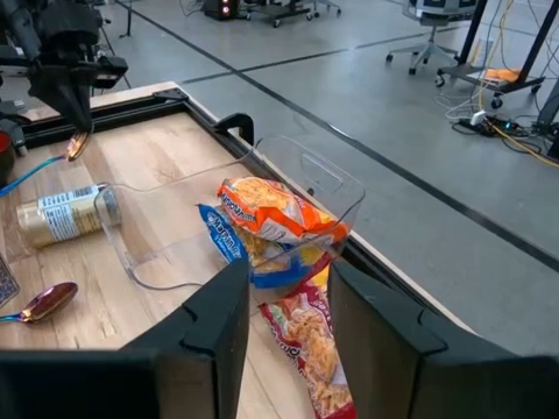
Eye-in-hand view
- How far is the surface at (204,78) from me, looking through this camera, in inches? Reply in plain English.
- From where the picture was taken, the surface at (204,78) is about 128.2 in away.
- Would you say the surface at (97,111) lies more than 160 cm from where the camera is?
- No
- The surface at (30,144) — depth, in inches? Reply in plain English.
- The surface at (30,144) lies at roughly 25.3 in from the camera.
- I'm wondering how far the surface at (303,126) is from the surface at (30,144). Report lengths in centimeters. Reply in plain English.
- The distance of the surface at (30,144) from the surface at (303,126) is about 213.2 cm.
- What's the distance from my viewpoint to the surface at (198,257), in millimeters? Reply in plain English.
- In camera coordinates, the surface at (198,257) has a depth of 464 mm.
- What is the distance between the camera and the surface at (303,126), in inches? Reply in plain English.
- The surface at (303,126) lies at roughly 103.8 in from the camera.
